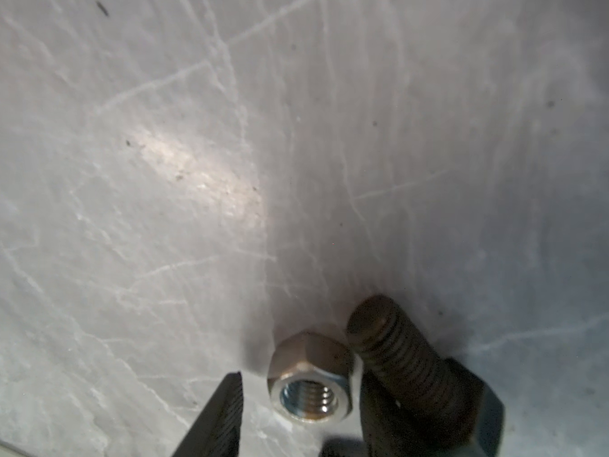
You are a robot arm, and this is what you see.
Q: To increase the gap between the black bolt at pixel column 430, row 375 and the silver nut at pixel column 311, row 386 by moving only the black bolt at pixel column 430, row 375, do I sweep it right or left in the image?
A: right
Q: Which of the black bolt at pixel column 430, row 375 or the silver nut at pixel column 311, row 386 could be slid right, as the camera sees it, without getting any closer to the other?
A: the black bolt
